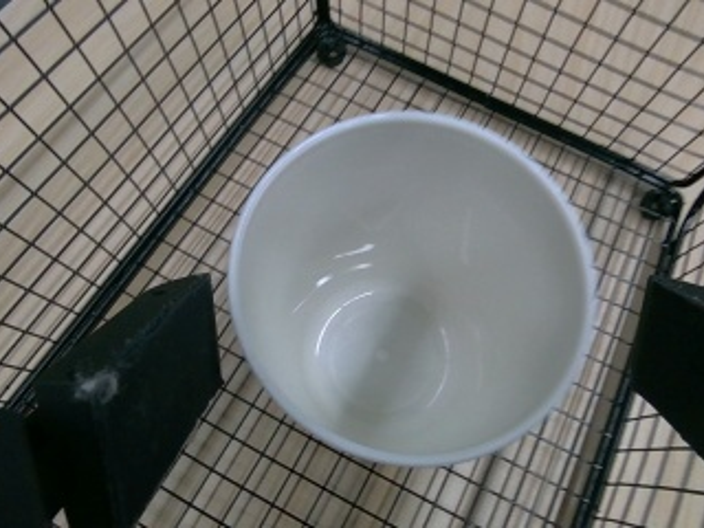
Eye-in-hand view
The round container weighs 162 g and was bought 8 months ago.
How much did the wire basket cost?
The photo doesn't show what the basket cost, so I can't tell.
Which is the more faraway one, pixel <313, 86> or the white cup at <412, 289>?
pixel <313, 86>
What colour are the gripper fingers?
Black
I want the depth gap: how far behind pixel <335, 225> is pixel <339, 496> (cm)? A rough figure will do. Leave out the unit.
4
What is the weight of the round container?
The round container weighs 162 g.
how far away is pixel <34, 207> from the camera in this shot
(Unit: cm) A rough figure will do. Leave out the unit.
22
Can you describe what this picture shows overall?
A round, pale cup-like container sits inside a black wire basket, seen from above with its empty interior visible. Light wood-grain shows through the mesh, and dark gripper fingers come in from the left and right edges.
